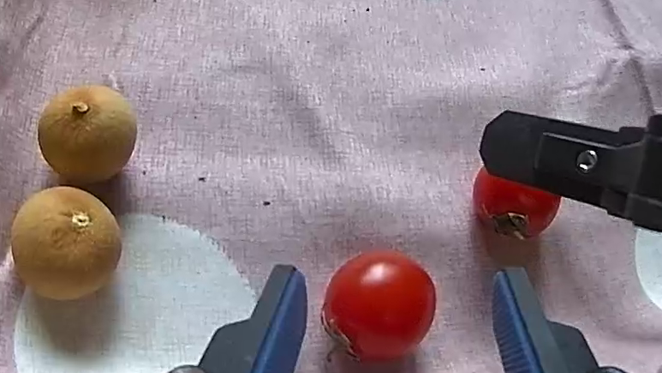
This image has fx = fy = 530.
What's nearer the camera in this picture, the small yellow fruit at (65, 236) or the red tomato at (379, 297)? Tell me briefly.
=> The small yellow fruit, I think.
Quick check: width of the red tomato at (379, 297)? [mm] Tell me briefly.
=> 26 mm, roughly.
